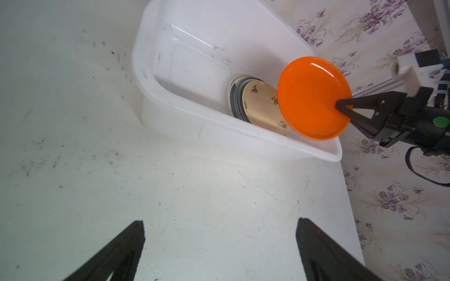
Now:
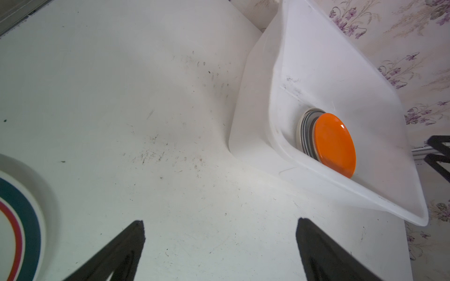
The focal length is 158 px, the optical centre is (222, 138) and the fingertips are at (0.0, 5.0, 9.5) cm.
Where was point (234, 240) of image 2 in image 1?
[174, 227]
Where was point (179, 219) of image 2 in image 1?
[97, 226]
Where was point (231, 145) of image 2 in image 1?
[152, 130]
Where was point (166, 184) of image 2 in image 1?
[71, 192]
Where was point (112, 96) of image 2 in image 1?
out of view
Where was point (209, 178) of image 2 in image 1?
[133, 172]
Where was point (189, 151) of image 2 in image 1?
[98, 148]
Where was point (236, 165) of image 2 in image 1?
[165, 150]
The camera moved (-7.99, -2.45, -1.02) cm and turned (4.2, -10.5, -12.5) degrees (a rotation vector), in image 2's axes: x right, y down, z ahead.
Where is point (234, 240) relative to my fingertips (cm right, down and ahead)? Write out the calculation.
Same point in image 1: (174, 227)
Lens distortion: small
Without the rotation = (174, 227) rotated by (-4.2, 10.5, 12.5) degrees = (184, 228)
Disparity in x = 184 - 234 = -50 px
Pixels from centre = 184 - 222 = -38 px
Depth = (focal length * move right - pixels from centre * move ahead) / disparity = (158 * (-7.99) - (-38) * (-1.02)) / (-50) = (-1262.42 - 38.76) / (-50) = -1301.18 / (-50) = 26.0 cm
Right of the camera ≈ 2.0 cm
Down from the camera ≈ 15.8 cm
From the fingertips = (right, down, depth) - fingertips = (2.0, 15.8, 26.0) - (0.0, 5.0, 9.5) = (2.0, 10.8, 16.5) cm
Would the fingertips close on that exact spot? no
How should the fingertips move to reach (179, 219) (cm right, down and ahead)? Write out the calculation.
Same point in image 1: (97, 226)
Lens distortion: small
Without the rotation = (97, 226) rotated by (-4.2, 10.5, 12.5) degrees = (120, 205)
Disparity in x = 120 - 179 = -59 px
Pixels from centre = 120 - 222 = -102 px
Depth = (focal length * move right - pixels from centre * move ahead) / disparity = (158 * (-7.99) - (-102) * (-1.02)) / (-59) = (-1262.42 - 104.04) / (-59) = -1366.46 / (-59) = 23.2 cm
Right of the camera ≈ -6.3 cm
Down from the camera ≈ 11.0 cm
From the fingertips = (right, down, depth) - fingertips = (-6.3, 11.0, 23.2) - (0.0, 5.0, 9.5) = (-6.3, 6.0, 13.7) cm
Would the fingertips close on that exact spot? no
